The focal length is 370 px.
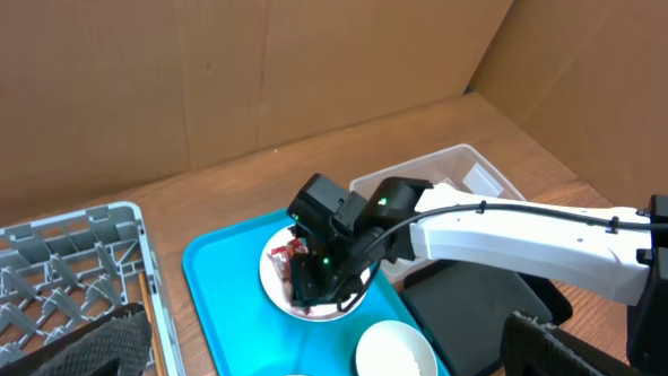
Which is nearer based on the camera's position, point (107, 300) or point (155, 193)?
point (107, 300)

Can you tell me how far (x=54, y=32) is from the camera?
0.431 metres

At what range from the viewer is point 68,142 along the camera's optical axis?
0.541m

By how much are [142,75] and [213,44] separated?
0.111 meters

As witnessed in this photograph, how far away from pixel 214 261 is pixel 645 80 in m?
0.934

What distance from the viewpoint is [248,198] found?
0.709m

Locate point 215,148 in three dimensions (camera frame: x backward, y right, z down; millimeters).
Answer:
(-717, -233, -78)

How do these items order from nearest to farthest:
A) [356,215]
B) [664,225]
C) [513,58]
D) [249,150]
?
[664,225], [356,215], [249,150], [513,58]

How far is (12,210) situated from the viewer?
575 mm

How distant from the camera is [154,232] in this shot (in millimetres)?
624

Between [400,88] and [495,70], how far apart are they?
336 mm

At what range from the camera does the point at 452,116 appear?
102.1 centimetres

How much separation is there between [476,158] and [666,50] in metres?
0.413

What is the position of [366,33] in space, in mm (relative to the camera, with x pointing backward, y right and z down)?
(-707, 62, -296)

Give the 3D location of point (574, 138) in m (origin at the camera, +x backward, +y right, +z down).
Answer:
(-0.932, 0.606, -0.125)

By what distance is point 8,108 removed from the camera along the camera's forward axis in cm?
46.4

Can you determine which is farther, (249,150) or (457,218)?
(249,150)

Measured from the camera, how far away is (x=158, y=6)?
47.1cm

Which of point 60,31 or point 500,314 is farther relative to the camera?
point 500,314

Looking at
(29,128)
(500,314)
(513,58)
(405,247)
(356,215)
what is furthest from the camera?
(513,58)

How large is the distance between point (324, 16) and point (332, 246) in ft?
1.343

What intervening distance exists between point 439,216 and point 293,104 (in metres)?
0.478

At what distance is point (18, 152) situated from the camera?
51.4cm
